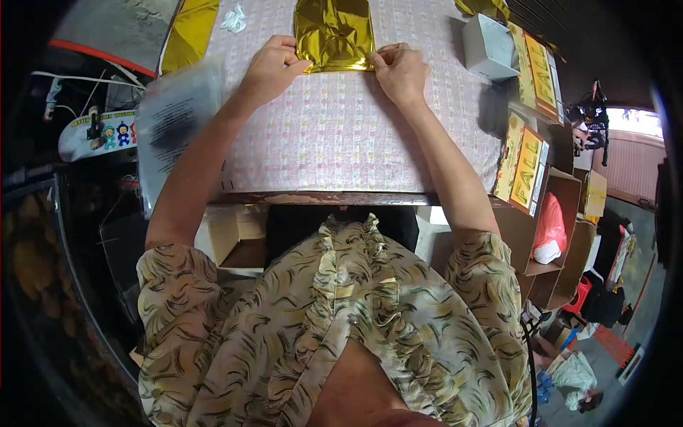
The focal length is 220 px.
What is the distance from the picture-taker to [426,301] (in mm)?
215

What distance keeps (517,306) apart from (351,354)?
0.23m

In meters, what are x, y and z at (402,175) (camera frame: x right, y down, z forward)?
(0.110, -0.063, 0.354)

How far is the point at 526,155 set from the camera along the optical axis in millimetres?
336

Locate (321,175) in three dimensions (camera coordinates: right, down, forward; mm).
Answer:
(-25, -60, 351)

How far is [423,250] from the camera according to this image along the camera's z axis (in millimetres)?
1169

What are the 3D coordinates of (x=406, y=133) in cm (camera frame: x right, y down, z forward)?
(11.8, -13.5, 34.5)

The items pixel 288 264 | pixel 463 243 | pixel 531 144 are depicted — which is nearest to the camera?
pixel 288 264

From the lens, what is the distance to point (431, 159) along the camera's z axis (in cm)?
29.8

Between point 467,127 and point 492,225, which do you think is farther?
point 467,127

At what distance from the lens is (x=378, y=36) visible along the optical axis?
30.4cm

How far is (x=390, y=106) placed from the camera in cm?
33.6

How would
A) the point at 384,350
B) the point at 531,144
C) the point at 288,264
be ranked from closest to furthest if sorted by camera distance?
the point at 384,350 → the point at 288,264 → the point at 531,144

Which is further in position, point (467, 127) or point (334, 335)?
point (467, 127)

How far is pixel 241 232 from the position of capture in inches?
41.64

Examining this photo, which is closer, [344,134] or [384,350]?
[384,350]

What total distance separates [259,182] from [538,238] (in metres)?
1.10

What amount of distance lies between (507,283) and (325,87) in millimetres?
403

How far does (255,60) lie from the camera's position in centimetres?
24.7

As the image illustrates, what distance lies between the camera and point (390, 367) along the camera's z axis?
0.16 m

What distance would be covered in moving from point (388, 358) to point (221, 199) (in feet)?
1.09

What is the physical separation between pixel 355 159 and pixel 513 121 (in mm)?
362

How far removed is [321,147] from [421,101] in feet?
0.57
